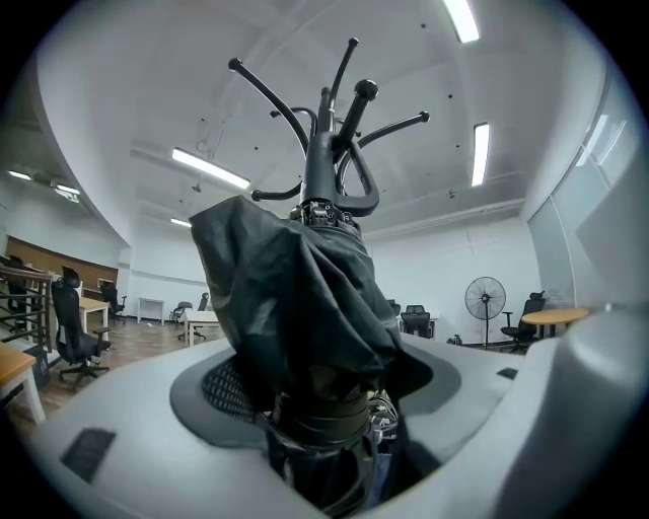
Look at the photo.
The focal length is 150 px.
Prompt: Judging from the image, how far is point (261,140) from point (439,213)? [m] Leave out the unit.
Response: 4.10

Prompt: Would you say point (221,193) lies more than 7 metres from where the camera is? Reply YES or NO.
Response: NO

Prompt: If I'm looking through this camera, how far away is point (400,176)? [m] Leave out the unit.
Response: 3.01

Prompt: Of point (261,140) and point (390,252), which one is farther from the camera?
Response: point (390,252)

